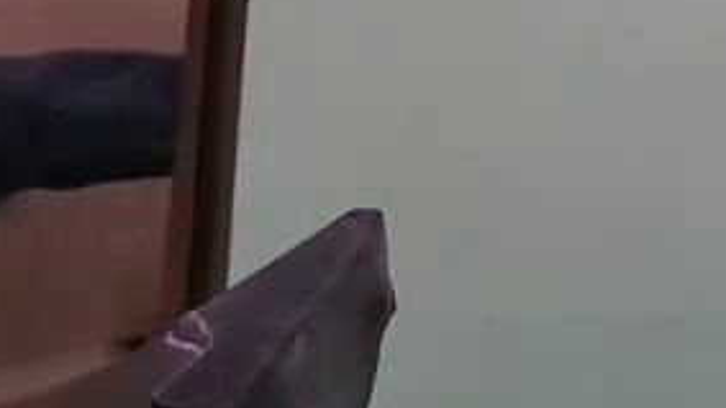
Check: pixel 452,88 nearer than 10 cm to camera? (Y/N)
N
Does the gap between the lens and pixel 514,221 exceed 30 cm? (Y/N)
N
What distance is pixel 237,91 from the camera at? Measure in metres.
0.233
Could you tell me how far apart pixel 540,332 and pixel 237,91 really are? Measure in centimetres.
10.4
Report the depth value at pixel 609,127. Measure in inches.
7.7
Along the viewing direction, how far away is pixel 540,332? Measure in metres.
0.191
